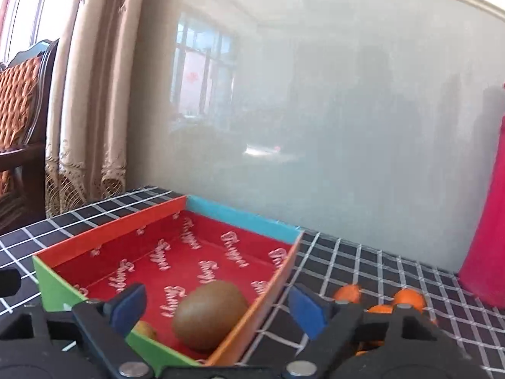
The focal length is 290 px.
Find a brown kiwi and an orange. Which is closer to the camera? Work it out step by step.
Brown kiwi: at (207, 314), depth ≈ 20.0 cm
Orange: at (407, 295), depth ≈ 25.9 cm
Compare the depths: 20.0 < 25.9
Answer: brown kiwi
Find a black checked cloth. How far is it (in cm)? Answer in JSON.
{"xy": [320, 268], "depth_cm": 37.2}
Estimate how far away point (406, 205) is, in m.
0.439
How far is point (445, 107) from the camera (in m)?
0.356
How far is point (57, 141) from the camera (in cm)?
57.1
